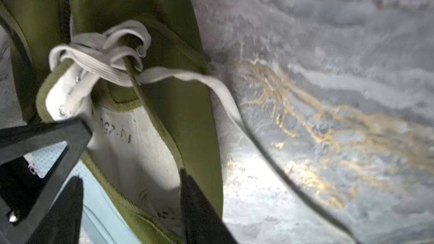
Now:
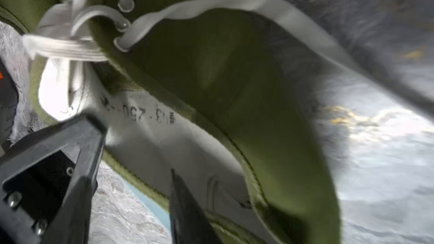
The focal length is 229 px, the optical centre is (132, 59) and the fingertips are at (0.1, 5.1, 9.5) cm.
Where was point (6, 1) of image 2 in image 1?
[16, 9]
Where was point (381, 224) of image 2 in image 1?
[245, 238]
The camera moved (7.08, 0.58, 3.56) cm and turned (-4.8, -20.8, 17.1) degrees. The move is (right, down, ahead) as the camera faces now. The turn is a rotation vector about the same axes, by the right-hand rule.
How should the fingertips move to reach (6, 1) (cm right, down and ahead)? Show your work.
In image 1: (16, 9)
Lens distortion: small
Corrected for the turn = (16, 9) rotated by (4.8, 20.8, -17.1) degrees = (95, 17)
Disparity in x = 95 - 6 = 89 px
Pixels from centre = 95 - 132 = -37 px
Depth = (focal length × move right - pixels from centre × move ahead) / disparity = (229 × 7.08 - (-37) × 3.56) / 89 = (1621.32 - (-131.72)) / 89 = 1753.04 / 89 = 19.7 cm
Right of the camera ≈ -10.8 cm
Down from the camera ≈ -4.7 cm
Offset = (right, down, depth) - fingertips = (-10.8, -4.7, 19.7) - (0.1, 5.1, 9.5) = (-10.9, -9.8, 10.2) cm
Between the fingers? no
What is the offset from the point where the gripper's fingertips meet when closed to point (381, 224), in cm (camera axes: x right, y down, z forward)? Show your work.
In image 1: (245, 238)
Lens distortion: small, but non-square pixels can throw off triangulation
Estimated depth ≈ 11.8 cm
Right of the camera ≈ 12.9 cm
Down from the camera ≈ 7.9 cm
Offset = (right, down, depth) - fingertips = (12.9, 7.9, 11.8) - (0.1, 5.1, 9.5) = (12.8, 2.8, 2.3) cm
Between the fingers? no
